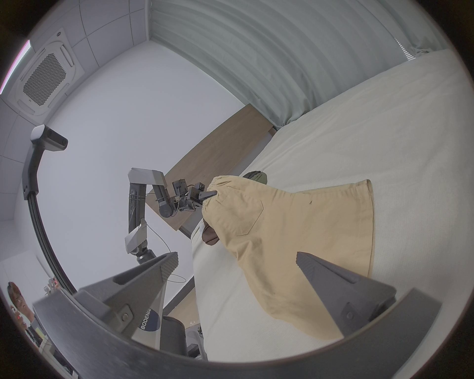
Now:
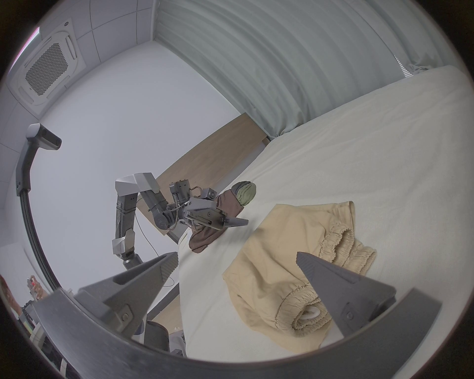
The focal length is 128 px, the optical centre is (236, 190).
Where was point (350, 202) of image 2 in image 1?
[367, 180]
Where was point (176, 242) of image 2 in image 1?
[188, 236]
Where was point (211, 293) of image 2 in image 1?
[229, 283]
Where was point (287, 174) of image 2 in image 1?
[298, 160]
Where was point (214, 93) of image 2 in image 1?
[216, 87]
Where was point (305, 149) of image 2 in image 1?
[314, 135]
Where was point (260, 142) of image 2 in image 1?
[267, 132]
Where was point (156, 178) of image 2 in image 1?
[165, 174]
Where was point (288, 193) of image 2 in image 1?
[301, 178]
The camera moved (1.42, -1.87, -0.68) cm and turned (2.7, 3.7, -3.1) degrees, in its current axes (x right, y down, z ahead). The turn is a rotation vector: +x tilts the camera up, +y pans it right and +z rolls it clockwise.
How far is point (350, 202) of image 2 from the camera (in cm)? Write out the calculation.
Same point in image 1: (367, 180)
Lens distortion: too large to triangulate
Depth by eye ≈ 19.1 cm
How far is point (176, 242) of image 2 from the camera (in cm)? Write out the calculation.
Same point in image 1: (188, 236)
Lens distortion: too large to triangulate
Depth by eye ≈ 98.8 cm
